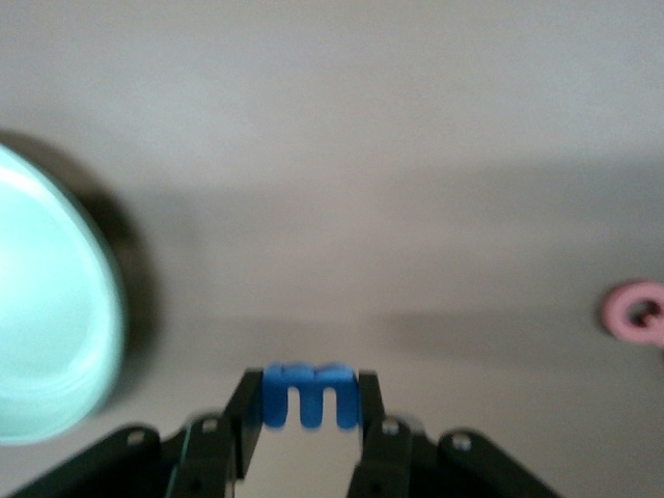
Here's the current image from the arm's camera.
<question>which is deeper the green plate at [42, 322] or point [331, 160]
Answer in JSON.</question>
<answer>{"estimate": "green plate at [42, 322]"}</answer>
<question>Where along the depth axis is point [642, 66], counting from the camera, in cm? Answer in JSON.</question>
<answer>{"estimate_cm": 18.3}</answer>
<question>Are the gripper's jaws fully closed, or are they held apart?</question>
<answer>The jaws are partly open, held apart by the object between them.</answer>
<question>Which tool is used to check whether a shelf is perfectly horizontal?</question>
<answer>A spirit level</answer>
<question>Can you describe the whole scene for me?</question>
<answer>A black gripper at the bottom of the view holds a small blue piece shaped like a letter m above a pale grey surface. A round, light turquoise dish is partly visible on the left, and a pink piece with a ring-shaped end is partly visible on the right.</answer>
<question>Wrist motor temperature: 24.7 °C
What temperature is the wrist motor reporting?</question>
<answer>The wrist motor is reporting 24.7 °C.</answer>
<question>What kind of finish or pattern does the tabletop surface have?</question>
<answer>It is a plain, pale grey surface with soft shadows across it and no clear printed pattern.</answer>
